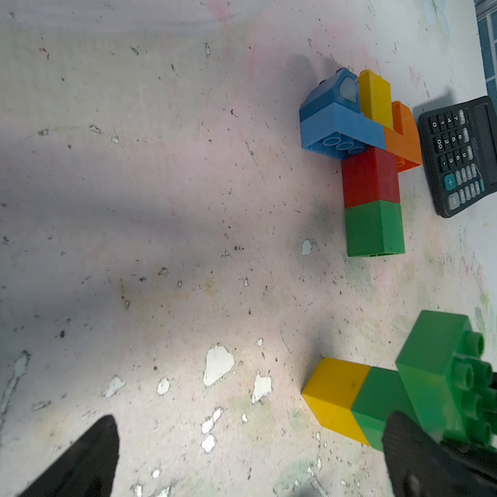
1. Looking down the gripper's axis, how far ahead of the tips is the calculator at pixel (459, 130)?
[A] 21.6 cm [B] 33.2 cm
[B]
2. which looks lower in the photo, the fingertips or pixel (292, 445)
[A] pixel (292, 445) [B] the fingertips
[A]
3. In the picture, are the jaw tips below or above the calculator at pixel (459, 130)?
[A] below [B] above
[A]
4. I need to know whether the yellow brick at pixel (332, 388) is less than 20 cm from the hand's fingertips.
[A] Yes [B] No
[A]
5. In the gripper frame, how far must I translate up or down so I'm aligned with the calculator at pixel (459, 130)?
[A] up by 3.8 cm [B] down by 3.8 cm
[A]
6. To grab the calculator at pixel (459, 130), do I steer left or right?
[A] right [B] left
[A]
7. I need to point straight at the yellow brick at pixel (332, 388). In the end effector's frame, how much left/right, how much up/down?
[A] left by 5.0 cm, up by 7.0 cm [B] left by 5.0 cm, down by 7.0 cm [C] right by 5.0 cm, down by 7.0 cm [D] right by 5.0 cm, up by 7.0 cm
[C]
